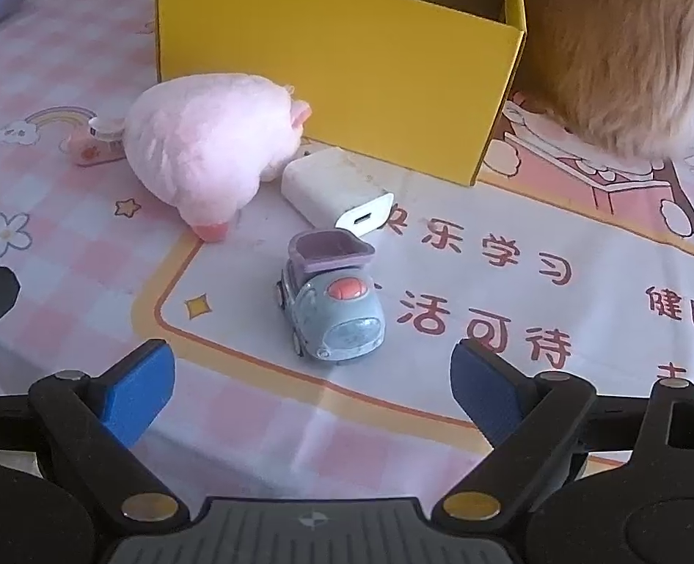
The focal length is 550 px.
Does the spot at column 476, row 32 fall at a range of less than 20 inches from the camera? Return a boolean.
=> True
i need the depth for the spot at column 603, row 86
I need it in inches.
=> Approximately 15.7 inches.
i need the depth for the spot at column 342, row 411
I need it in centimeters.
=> Approximately 24.1 centimeters.
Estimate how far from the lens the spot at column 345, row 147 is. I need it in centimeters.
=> Approximately 36.1 centimeters.
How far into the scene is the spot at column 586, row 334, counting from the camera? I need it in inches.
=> Approximately 11.5 inches.
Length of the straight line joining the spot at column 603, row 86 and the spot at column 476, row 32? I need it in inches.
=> Approximately 7.4 inches.
